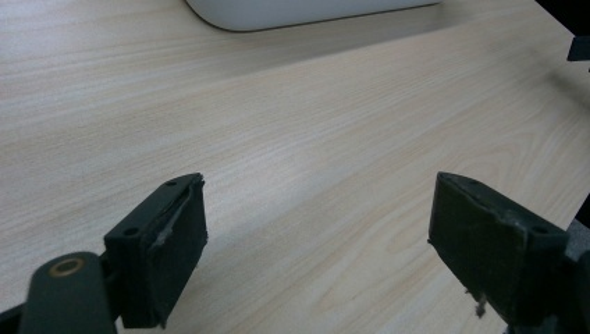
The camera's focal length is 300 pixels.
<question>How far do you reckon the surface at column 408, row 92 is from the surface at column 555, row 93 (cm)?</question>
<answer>22.5</answer>
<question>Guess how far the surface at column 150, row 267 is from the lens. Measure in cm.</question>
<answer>6.3</answer>
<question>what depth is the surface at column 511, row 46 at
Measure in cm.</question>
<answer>35.4</answer>
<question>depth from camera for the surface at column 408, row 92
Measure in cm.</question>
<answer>23.1</answer>
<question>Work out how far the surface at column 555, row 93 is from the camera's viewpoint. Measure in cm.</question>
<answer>33.0</answer>
